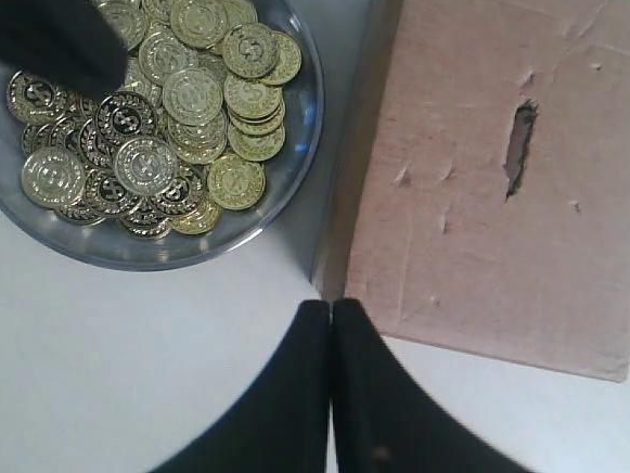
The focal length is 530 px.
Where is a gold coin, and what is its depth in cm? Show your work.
Pixel: (287, 66)
Edges: (277, 84), (290, 37)
Apparent size = sqrt((290 - 277)^2 + (84 - 37)^2) = 49 px
Physical size ≈ 3.1 cm
Distance from the camera = focal length * physical size / apparent size = 530 * 3.1 / 49 = 33.5 cm
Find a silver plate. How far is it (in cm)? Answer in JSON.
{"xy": [102, 245], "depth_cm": 31.0}
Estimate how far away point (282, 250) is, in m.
0.329
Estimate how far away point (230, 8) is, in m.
0.326
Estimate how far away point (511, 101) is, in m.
0.242
